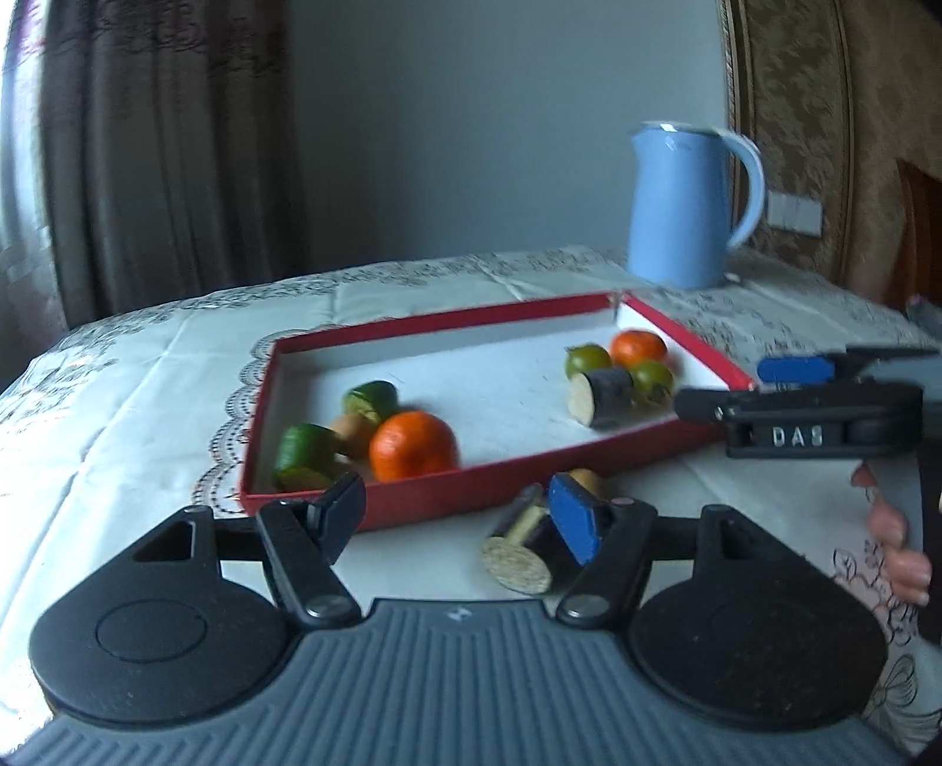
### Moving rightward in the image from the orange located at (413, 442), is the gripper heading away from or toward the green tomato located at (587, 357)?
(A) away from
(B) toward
B

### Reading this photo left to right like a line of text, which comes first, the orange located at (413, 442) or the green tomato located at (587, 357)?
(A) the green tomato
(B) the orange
B

